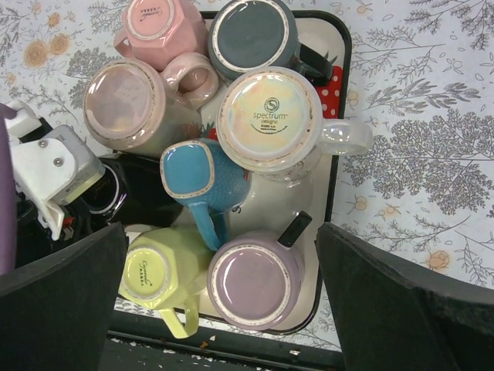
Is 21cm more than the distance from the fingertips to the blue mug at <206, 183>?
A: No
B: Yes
B
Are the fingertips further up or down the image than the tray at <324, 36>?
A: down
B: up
A
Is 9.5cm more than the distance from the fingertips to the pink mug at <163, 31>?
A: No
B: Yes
A
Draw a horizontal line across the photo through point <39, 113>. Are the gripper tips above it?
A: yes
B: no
B
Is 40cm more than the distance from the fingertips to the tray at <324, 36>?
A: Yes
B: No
A
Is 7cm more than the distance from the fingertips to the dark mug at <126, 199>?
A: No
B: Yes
A
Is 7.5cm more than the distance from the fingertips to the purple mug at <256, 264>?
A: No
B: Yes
A
